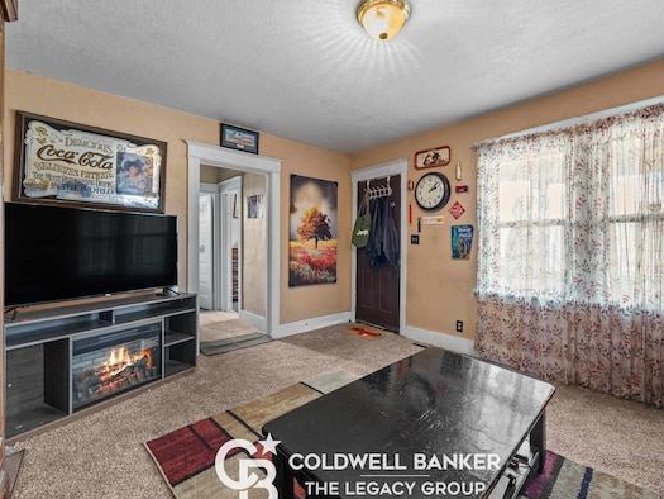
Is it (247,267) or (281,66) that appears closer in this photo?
(281,66)

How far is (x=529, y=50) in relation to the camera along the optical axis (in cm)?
197

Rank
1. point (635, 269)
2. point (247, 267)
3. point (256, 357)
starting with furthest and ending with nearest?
point (247, 267), point (256, 357), point (635, 269)

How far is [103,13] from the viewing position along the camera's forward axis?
186cm

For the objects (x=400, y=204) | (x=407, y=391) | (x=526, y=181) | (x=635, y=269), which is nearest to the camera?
(x=407, y=391)

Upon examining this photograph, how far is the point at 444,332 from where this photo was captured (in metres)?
3.44

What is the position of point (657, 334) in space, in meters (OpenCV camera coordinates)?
(2.26, 0.59, 2.00)

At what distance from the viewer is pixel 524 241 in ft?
8.89

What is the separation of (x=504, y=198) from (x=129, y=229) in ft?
10.8

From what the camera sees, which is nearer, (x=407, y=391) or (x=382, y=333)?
(x=407, y=391)

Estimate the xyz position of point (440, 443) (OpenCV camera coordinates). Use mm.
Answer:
(388, 684, 1091)

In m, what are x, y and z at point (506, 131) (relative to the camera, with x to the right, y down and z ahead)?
(1.69, -1.14, 2.87)

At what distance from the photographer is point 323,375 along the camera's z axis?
9.05ft

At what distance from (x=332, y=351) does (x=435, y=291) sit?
4.39ft

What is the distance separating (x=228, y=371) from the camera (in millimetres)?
2901

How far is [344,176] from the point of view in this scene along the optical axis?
4582 millimetres

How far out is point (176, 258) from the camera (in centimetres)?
304

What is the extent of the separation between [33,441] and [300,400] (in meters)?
1.53

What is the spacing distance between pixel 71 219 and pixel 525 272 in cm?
363

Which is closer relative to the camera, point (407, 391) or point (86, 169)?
point (407, 391)

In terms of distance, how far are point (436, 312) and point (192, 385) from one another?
8.20ft

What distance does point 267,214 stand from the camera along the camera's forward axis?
3916 mm

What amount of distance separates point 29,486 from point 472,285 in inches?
132
